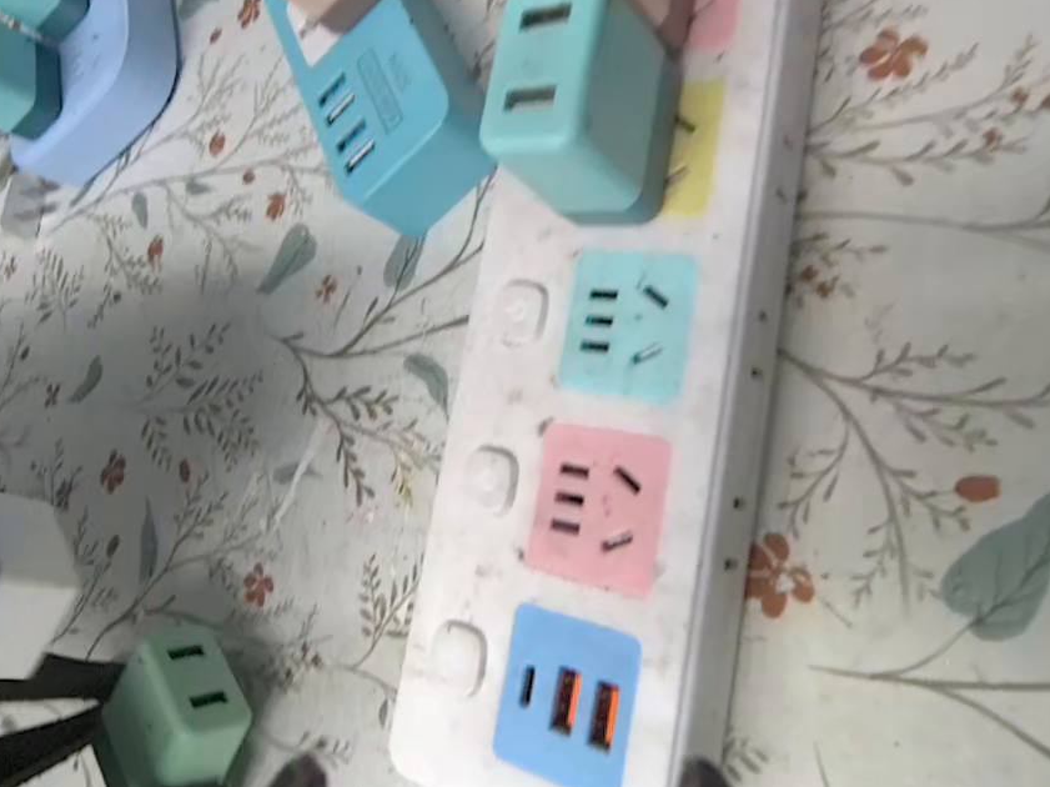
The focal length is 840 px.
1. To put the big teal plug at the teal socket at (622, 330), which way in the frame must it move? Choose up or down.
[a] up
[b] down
[b]
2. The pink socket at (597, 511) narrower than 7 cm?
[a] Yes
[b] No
[a]
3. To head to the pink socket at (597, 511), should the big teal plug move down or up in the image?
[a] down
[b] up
[a]
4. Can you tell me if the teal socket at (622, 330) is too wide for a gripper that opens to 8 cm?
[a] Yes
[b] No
[b]
